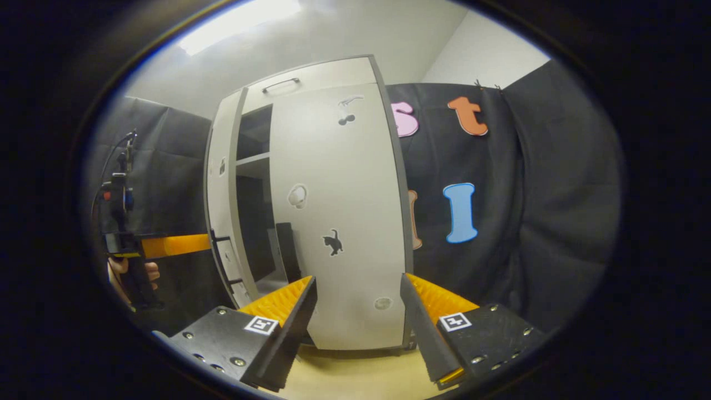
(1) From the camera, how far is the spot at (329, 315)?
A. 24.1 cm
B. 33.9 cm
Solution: B
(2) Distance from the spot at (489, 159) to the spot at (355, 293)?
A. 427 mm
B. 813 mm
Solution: B
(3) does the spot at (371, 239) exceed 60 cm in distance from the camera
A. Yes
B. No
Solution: B
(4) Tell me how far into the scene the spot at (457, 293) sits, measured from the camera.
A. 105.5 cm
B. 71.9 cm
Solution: B
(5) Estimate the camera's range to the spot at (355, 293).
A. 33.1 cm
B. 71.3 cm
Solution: A
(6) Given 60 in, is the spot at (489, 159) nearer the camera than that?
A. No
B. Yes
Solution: B
